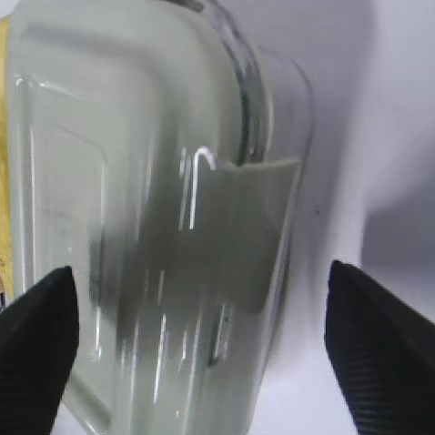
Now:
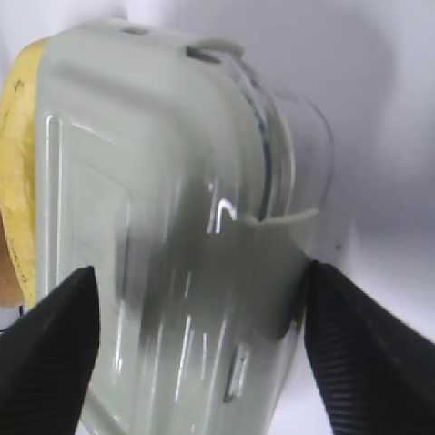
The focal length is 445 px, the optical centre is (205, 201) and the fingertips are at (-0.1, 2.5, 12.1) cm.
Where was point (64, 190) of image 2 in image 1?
[35, 161]
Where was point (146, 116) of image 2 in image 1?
[117, 68]
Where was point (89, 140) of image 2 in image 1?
[60, 100]
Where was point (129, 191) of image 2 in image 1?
[102, 150]
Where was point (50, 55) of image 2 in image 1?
[19, 16]
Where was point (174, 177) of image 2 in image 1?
[147, 129]
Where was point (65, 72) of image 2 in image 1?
[34, 31]
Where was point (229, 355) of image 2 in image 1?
[212, 319]
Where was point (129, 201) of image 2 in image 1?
[103, 161]
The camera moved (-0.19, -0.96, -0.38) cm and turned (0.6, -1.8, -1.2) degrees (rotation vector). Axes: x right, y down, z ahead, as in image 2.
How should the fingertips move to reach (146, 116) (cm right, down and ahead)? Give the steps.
Match in image 1: (117, 68)
Lens distortion: small
Corrected for the turn = (117, 68) rotated by (-0.6, 1.8, 1.2) degrees = (134, 72)
Parallax in y = 72 - 116 = -44 px
Pixels from centre = 72 - 201 = -129 px
Depth = (focal length * move down - pixels from centre * move ahead) / parallax = (445 * (-0.96) - (-129) * (-0.38)) / (-44) = (-427.2 - 49.02) / (-44) = -476.22 / (-44) = 10.8 cm
Right of the camera = (x - centre x) * depth / focal length = (146 - 205) * 10.8 / 445 = -1.4 cm
Down from the camera = (y - centre y) * depth / focal length = (116 - 201) * 10.8 / 445 = -2.1 cm
From the fingertips = (right, down, depth) - fingertips = (-1.4, -2.1, 10.8) - (-0.1, 2.5, 12.1) = (-1.3, -4.6, -1.3) cm
Is that point where the fingertips would close? no
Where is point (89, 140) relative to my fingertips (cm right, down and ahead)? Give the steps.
Match in image 1: (60, 100)
Lens distortion: small
Corrected for the turn = (60, 100) rotated by (-0.6, 1.8, 1.2) degrees = (78, 103)
Parallax in y = 103 - 140 = -37 px
Pixels from centre = 103 - 201 = -98 px
Depth = (focal length * move down - pixels from centre * move ahead) / parallax = (445 * (-0.96) - (-98) * (-0.38)) / (-37) = (-427.2 - 37.24) / (-37) = -464.44 / (-37) = 12.6 cm
Right of the camera = (x - centre x) * depth / focal length = (89 - 205) * 12.6 / 445 = -3.3 cm
Down from the camera = (y - centre y) * depth / focal length = (140 - 201) * 12.6 / 445 = -1.7 cm
From the fingertips = (right, down, depth) - fingertips = (-3.3, -1.7, 12.6) - (-0.1, 2.5, 12.1) = (-3.2, -4.2, 0.5) cm
Is that point where the fingertips would close? no
